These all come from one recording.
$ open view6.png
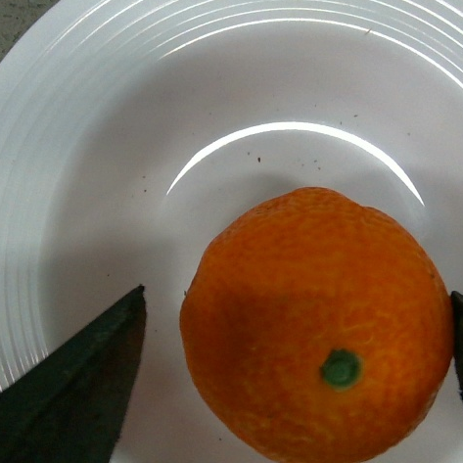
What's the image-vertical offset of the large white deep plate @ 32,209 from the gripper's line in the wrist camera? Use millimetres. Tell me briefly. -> 16 millimeters up in the tool frame.
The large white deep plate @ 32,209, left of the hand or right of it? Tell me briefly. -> Pretty sure it's left.
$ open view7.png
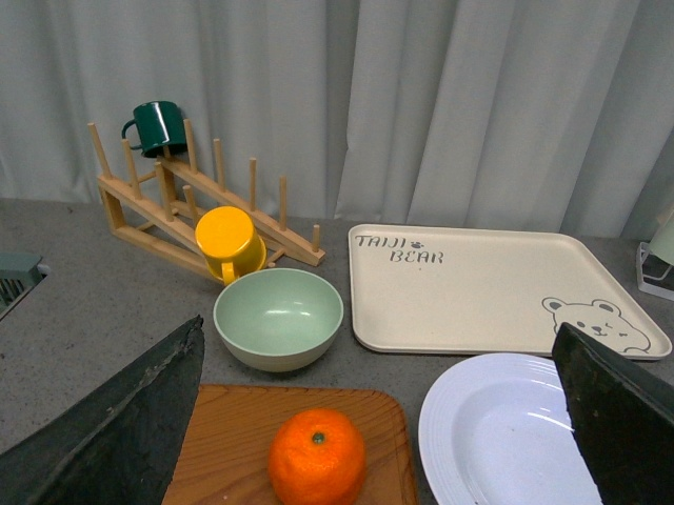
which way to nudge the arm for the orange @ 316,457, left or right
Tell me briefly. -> Left!
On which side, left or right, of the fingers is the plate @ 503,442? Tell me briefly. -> Should be right.
